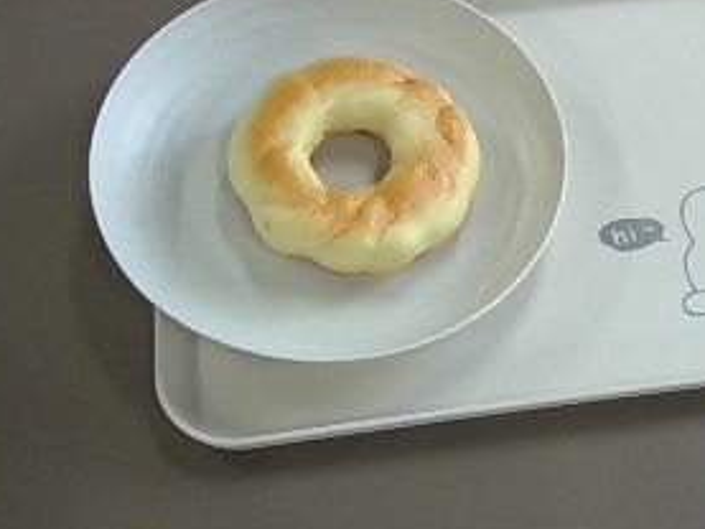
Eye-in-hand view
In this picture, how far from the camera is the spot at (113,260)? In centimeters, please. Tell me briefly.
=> The camera sees the spot at (113,260) at a depth of 52.5 centimeters.
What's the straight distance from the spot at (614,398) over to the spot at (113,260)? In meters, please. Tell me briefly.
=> The distance of the spot at (614,398) from the spot at (113,260) is about 0.222 meters.
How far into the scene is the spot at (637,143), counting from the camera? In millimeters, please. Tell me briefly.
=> The spot at (637,143) lies at roughly 527 millimeters from the camera.
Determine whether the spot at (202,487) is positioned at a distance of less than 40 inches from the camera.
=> yes
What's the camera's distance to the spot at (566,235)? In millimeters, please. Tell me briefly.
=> Looking through the camera, the spot at (566,235) is about 507 millimeters away.
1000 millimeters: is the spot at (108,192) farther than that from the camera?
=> no
